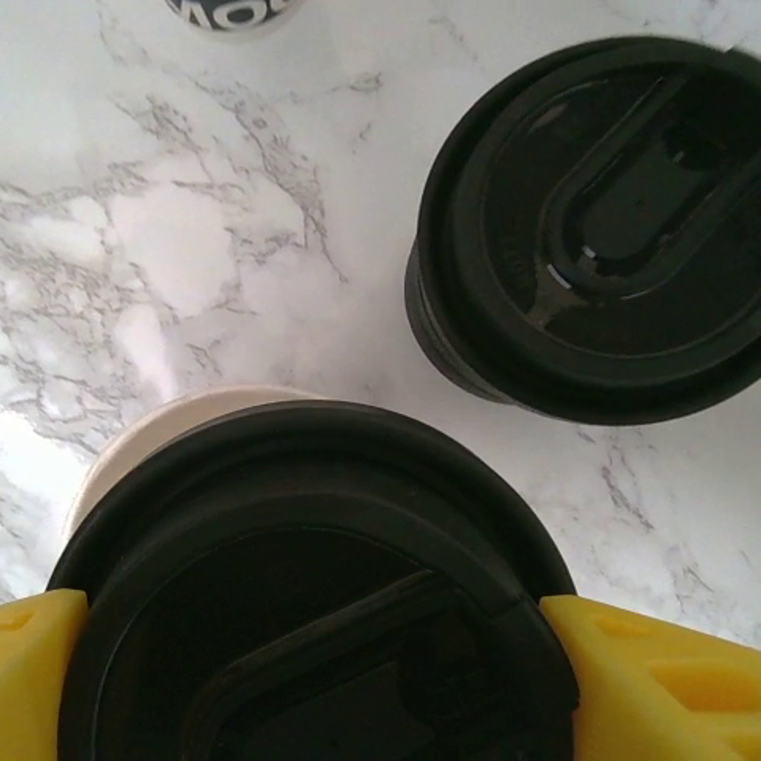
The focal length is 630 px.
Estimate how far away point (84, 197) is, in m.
0.25
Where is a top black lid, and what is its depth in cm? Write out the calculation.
Position in the image: (628, 229)
Opposite edges: (625, 42), (625, 420)
Size in pixels = 420 - 42 = 378 px
Actual size ~ 8.1 cm
Depth = focal length * actual size / size in pixels = 630 * 8.1 / 378 = 13.5 cm
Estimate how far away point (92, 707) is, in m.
0.08
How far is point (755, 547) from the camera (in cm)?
23.3
